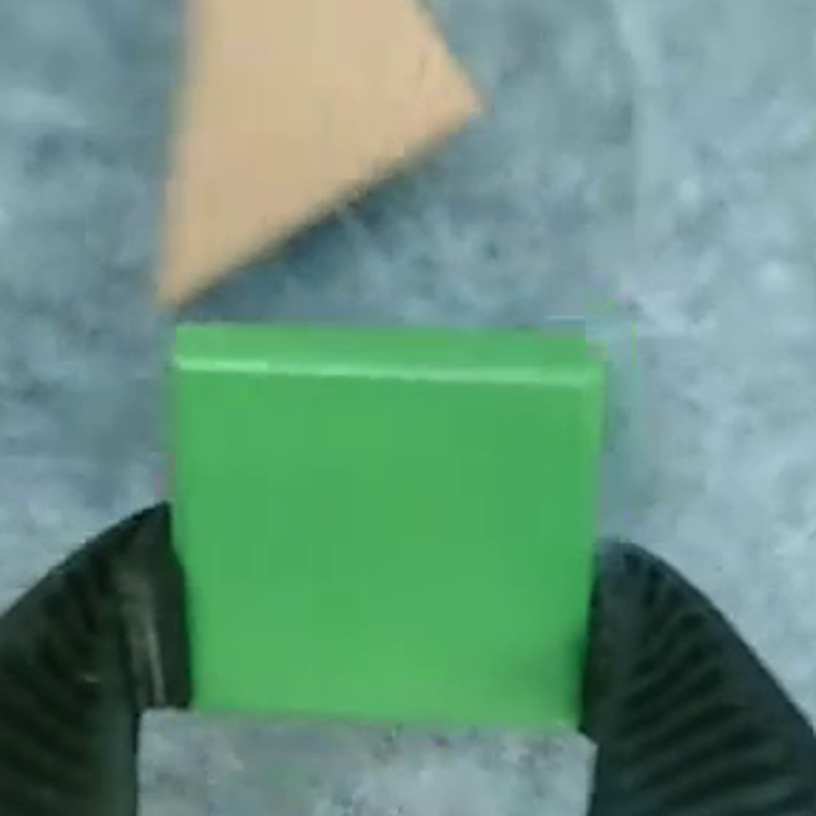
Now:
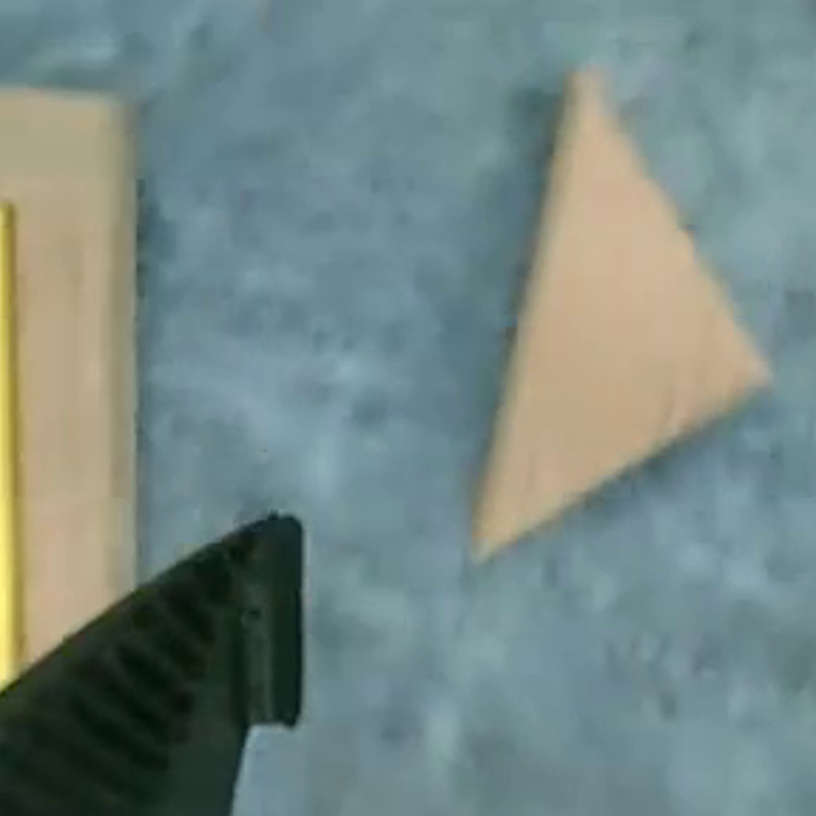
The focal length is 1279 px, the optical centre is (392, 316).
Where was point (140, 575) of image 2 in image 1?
out of view
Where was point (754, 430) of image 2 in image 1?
[476, 174]
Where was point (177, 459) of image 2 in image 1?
out of view
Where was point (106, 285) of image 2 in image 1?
out of view
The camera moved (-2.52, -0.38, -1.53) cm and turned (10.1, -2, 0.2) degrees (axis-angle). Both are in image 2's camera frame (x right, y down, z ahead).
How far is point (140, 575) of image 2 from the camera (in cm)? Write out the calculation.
Match in image 1: out of view, so can't triangulate
Estimated depth ≈ 13.6 cm
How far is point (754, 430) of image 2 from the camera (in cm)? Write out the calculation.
Match in image 1: (476, 174)
Lens distortion: small
Without the rotation = (476, 174) rotated by (-10.1, 2, -0.2) degrees = (521, 400)
Shift in x = 521 - 754 = -233 px
Pixels from centre = 521 - 392 = 129 px
Depth = (focal length · move right - pixels from centre · move ahead) / shift = (1279 · (-2.52) - 129 · (-1.53)) / (-233) = (-3223.08 - (-197.37)) / (-233) = -3025.71 / (-233) = 13.0 cm
